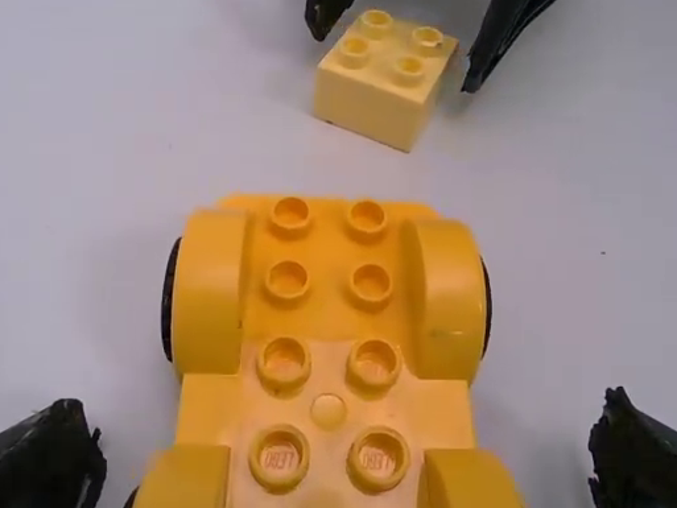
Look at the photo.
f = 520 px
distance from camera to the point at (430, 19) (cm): 20
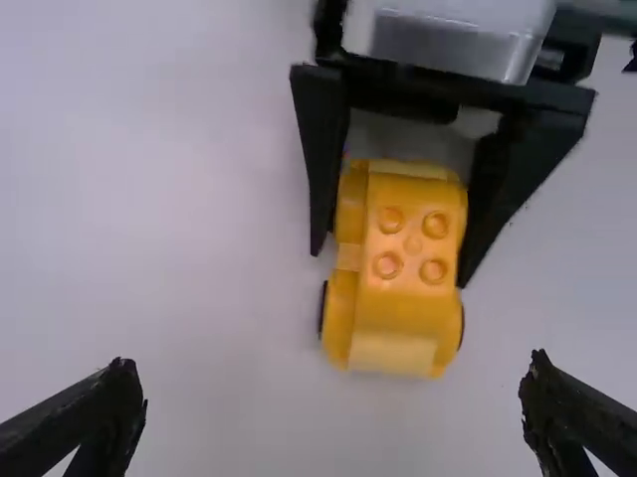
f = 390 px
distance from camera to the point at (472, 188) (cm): 18
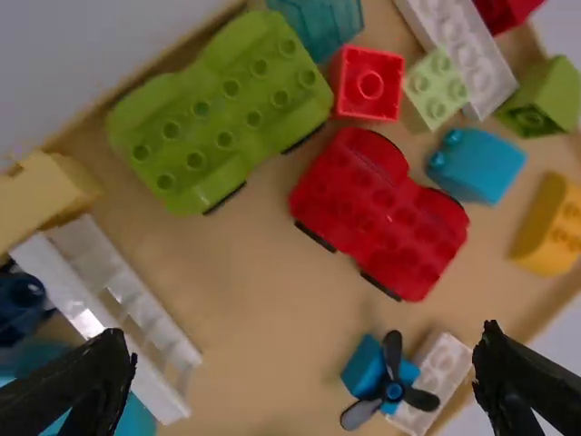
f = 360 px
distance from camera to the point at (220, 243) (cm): 19
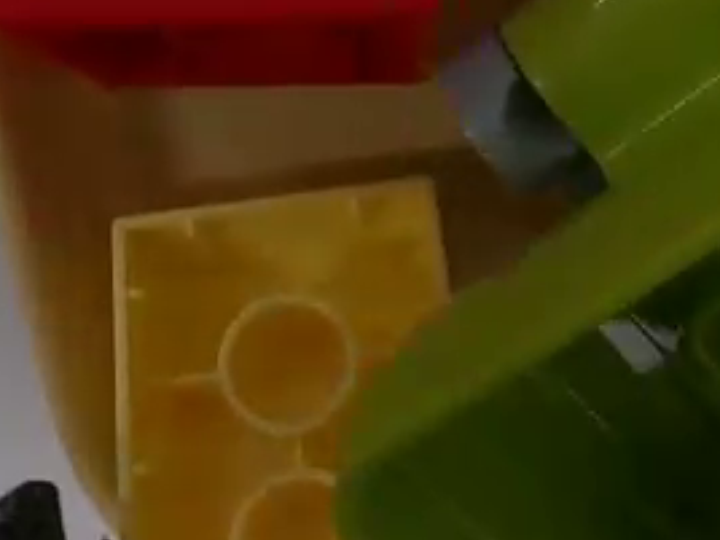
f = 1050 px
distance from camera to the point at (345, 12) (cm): 7
